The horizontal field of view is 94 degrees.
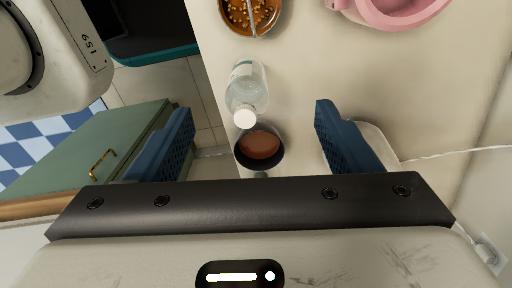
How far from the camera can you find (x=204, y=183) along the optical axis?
0.078m

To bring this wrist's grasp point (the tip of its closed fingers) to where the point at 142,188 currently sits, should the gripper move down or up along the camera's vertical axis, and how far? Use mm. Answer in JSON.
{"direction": "down", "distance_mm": 33}

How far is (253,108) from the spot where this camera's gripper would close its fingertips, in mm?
178

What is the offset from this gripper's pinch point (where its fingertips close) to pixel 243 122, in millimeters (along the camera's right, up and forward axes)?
(-16, 11, 174)

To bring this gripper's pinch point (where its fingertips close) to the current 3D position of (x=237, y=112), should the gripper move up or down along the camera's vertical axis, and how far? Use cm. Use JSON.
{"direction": "up", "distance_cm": 2.4}

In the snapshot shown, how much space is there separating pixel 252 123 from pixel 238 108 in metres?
0.029

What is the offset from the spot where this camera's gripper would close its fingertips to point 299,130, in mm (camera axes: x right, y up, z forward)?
(105, 13, 405)

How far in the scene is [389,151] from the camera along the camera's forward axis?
0.466 m

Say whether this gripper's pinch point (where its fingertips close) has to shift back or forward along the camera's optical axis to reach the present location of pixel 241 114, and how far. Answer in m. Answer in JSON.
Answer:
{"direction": "forward", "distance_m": 0.167}

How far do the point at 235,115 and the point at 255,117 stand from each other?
0.091ft

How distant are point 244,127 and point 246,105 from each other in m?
0.031

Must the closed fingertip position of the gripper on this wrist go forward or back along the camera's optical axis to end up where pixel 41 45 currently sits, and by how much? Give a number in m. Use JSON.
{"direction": "forward", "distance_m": 0.160}

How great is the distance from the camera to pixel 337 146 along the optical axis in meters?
0.114

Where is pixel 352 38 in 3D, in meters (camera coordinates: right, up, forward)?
(0.182, 0.199, 0.453)

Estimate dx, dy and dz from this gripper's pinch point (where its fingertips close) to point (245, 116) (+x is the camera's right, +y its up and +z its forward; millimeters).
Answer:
(-13, 19, 169)

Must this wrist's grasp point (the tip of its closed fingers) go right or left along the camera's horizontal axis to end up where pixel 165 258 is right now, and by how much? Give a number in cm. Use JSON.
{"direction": "left", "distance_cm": 2.0}

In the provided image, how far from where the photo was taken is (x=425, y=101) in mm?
524

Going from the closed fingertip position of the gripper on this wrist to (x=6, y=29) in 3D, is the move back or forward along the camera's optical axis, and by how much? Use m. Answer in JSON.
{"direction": "forward", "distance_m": 0.126}

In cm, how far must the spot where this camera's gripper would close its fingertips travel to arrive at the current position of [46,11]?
33.5

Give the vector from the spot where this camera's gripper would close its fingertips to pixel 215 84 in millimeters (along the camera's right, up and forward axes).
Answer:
(-83, 106, 342)
